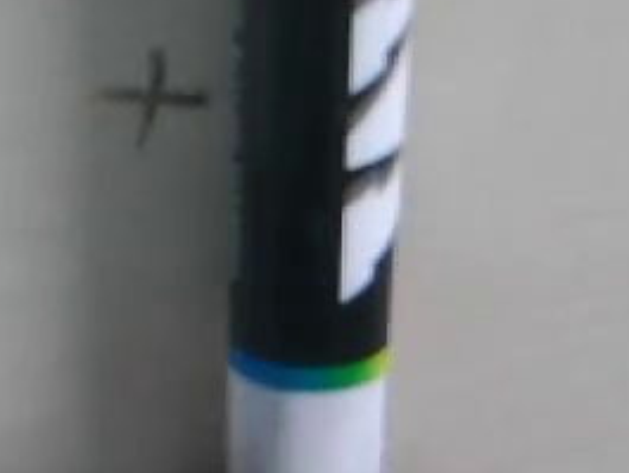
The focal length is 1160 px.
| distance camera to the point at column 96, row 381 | 12 cm. |
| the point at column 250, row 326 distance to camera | 10 cm. |
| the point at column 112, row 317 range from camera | 11 cm. |
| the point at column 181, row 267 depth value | 11 cm. |
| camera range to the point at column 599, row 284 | 12 cm. |
